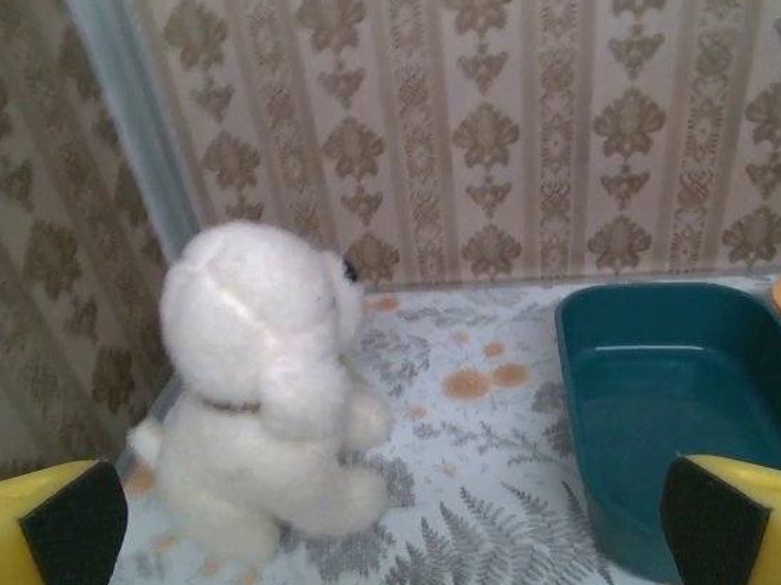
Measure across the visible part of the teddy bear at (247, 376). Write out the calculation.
Physical size ≈ 18.9 cm
Edge pixels: (215, 227), (279, 521)
Size in the image = sqrt((279 - 215)^2 + (521 - 227)^2) = 301 px
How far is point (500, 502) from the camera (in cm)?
39.1
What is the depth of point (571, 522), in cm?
37.1
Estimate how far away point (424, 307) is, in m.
0.61
